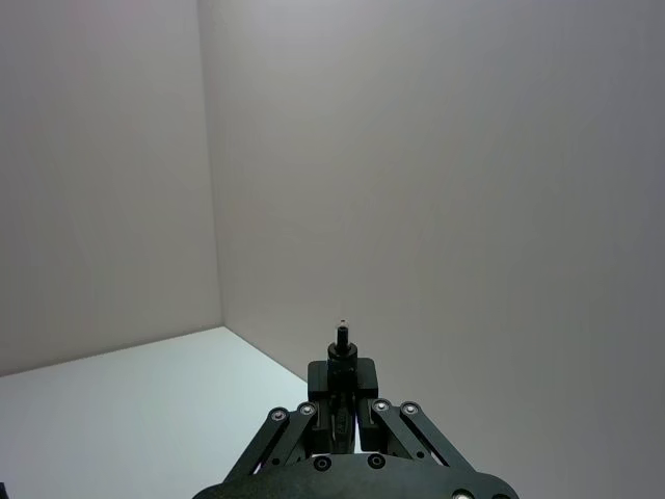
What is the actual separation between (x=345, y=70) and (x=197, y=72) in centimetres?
42.7

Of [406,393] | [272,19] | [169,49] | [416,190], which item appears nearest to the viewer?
[416,190]

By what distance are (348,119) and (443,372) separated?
1.063 ft

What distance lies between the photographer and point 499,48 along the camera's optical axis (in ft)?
1.140

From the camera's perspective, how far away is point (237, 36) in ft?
2.265

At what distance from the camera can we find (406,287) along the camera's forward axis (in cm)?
48.6

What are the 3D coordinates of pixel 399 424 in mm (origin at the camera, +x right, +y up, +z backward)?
(22, -56, -129)

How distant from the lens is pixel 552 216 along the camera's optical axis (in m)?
0.336

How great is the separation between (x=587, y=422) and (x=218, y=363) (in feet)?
1.932

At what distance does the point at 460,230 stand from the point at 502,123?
10.8 cm

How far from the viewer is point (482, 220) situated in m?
0.391

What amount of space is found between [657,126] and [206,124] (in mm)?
753

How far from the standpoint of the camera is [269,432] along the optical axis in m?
0.127

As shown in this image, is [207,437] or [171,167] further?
[171,167]

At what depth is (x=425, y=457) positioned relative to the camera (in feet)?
0.388

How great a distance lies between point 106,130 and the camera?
0.731 m

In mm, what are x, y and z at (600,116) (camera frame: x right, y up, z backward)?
(197, 97, -296)

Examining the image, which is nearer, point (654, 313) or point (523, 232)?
point (654, 313)

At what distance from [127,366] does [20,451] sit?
0.224m

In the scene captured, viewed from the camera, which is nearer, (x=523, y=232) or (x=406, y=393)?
(x=523, y=232)

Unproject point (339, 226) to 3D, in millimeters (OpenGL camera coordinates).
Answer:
(13, 33, -565)

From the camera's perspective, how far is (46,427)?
594 mm

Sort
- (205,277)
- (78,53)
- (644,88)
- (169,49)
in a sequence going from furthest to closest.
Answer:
(205,277) > (169,49) > (78,53) > (644,88)
